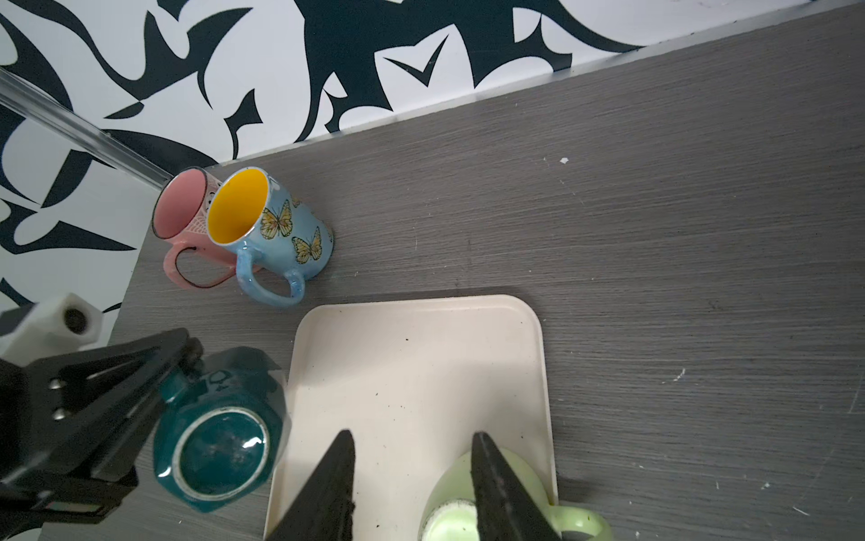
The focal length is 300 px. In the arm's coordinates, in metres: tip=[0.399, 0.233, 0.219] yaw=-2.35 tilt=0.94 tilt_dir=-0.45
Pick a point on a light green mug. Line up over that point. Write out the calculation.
Light green mug: at (445, 492)
Going straight down, the gripper lands at: (501, 422)
Gap right in the image ~ -0.025 m
Gap up in the image ~ -0.033 m
Image right, in the arm's axes = (cos(yaw), sin(yaw)) = (cos(-2.35), sin(-2.35)) = (-0.703, -0.711)
Image up, in the arm's axes = (-sin(yaw), cos(yaw)) = (0.711, -0.703)
Move = gap right * image right + gap up * image up = -0.025 * (-0.703, -0.711) + (-0.033) * (0.711, -0.703) = (-0.006, 0.041) m
Goal = tip + move = (0.399, 0.233) + (-0.006, 0.041) = (0.393, 0.274) m
Length of the move = sqrt((-0.006)**2 + 0.041**2) = 0.041 m
Already lined up (within 0.02 m)? 0.041 >= 0.02, so no
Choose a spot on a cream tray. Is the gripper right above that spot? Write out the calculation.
Cream tray: at (411, 356)
Going straight down, the gripper lands at: (501, 422)
Gap right in the image ~ -0.084 m
Gap up in the image ~ 0.058 m
Image right, in the arm's axes = (cos(yaw), sin(yaw)) = (cos(-2.35), sin(-2.35)) = (-0.703, -0.711)
Image up, in the arm's axes = (-sin(yaw), cos(yaw)) = (0.711, -0.703)
Move = gap right * image right + gap up * image up = -0.084 * (-0.703, -0.711) + 0.058 * (0.711, -0.703) = (0.100, 0.019) m
Goal = tip + move = (0.399, 0.233) + (0.100, 0.019) = (0.499, 0.252) m
Length of the move = sqrt(0.100**2 + 0.019**2) = 0.102 m
Lined up (within 0.02 m)? 0.102 >= 0.02, so no
